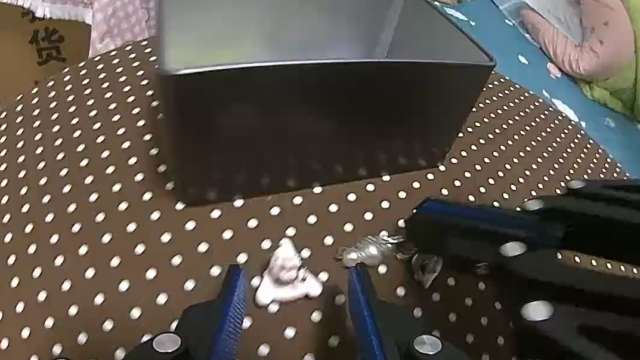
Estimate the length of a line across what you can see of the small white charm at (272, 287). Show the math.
Actual span ≈ 2.3 cm
Opposite edges: (254, 301), (303, 265)
Span in the image = √((303 - 254)² + (301 - 265)²) = 61 px
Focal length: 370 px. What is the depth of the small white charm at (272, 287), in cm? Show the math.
Depth = focal length × actual span / span in the image = 370 × 2.3 / 61 = 14.0 cm
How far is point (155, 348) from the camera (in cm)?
7.5
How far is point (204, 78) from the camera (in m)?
0.108
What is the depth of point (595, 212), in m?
0.107
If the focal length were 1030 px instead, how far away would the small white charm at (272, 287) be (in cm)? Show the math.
Depth = focal length × actual span / span in the image = 1030 × 2.3 / 61 = 38.8 cm
